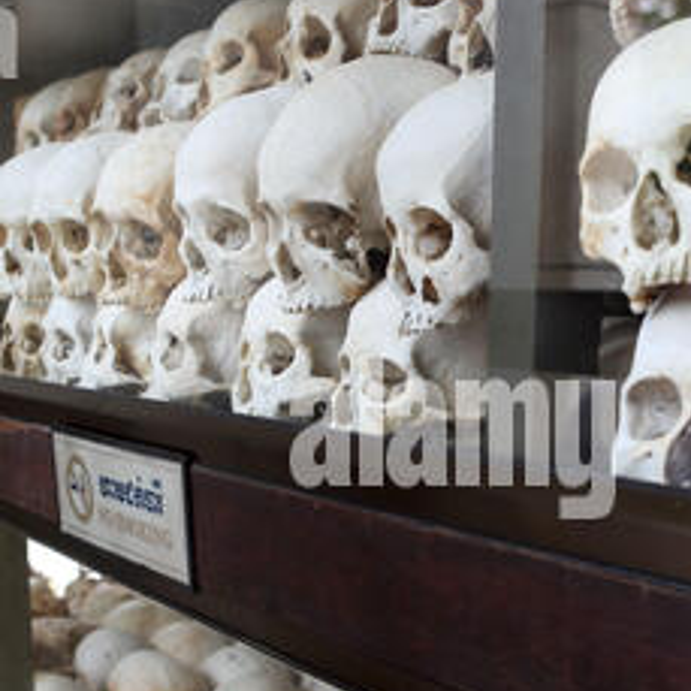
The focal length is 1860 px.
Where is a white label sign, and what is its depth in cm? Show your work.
Position in the image: (125, 502)
Edge pixels: (55, 445), (191, 577)
Span in the image = √((191 - 55)² + (577 - 445)²) = 190 px
Physical span ≈ 15.6 cm
Depth = focal length · physical span / span in the image = 1860 · 15.6 / 190 = 152.7 cm
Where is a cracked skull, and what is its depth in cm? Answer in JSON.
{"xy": [689, 155], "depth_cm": 112.2}
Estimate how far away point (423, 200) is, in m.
1.313
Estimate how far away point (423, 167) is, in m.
1.315
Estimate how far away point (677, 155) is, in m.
1.128
